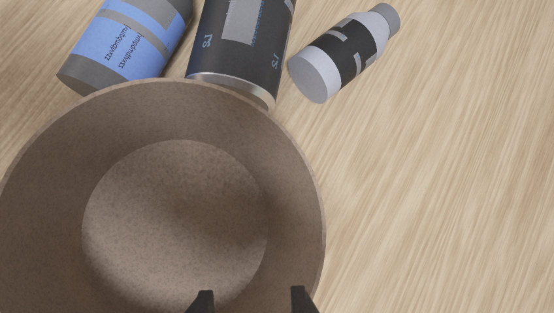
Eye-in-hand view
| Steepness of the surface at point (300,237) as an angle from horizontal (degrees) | 84° |
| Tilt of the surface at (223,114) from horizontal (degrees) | 84° |
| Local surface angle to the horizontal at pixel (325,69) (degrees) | 10° |
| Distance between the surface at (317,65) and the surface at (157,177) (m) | 0.143 m |
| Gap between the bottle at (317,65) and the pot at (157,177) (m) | 0.073 m |
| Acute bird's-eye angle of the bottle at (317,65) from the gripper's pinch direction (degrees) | 38° |
